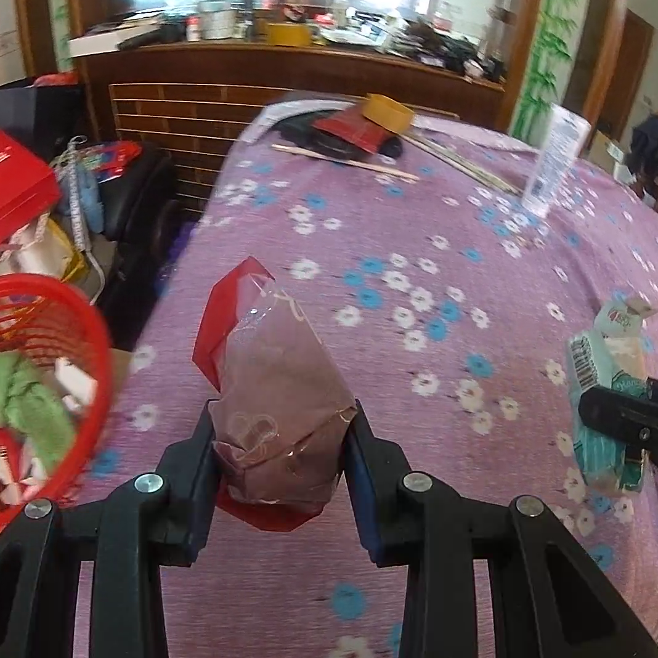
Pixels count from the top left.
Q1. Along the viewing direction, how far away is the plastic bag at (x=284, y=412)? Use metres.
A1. 0.09

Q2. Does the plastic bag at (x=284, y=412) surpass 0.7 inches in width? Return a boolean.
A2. True

